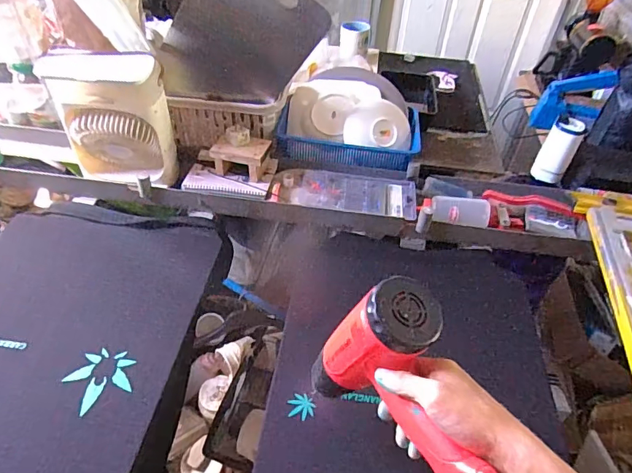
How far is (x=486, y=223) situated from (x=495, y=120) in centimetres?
68.0

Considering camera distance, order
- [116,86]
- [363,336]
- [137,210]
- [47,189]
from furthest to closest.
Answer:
1. [47,189]
2. [137,210]
3. [116,86]
4. [363,336]

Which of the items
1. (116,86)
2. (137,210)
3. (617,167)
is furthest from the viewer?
(617,167)

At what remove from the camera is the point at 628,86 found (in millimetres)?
1016

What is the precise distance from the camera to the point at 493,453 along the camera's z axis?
362mm

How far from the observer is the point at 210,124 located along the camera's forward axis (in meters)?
0.986

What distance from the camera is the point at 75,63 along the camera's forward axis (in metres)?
0.828

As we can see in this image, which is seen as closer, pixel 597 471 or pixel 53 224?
pixel 53 224

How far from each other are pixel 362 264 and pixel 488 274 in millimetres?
255

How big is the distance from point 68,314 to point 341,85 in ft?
2.441

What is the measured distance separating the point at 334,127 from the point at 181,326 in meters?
0.545

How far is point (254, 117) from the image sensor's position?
96.5cm

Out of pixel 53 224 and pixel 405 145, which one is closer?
pixel 53 224

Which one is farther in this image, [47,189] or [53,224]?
[47,189]

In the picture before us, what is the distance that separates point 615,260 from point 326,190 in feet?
1.745

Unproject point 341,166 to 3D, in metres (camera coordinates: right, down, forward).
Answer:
(0.057, -0.156, 1.013)

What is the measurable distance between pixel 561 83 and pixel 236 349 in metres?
1.151

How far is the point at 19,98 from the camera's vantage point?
1079 millimetres

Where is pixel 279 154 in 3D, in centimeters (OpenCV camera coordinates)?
(-8.8, -19.8, 109.0)

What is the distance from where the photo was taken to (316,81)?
42.56 inches

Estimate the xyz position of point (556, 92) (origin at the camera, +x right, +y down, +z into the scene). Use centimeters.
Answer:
(63.4, -38.2, 119.3)

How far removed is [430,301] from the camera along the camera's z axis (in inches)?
36.53

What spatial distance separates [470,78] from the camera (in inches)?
56.10
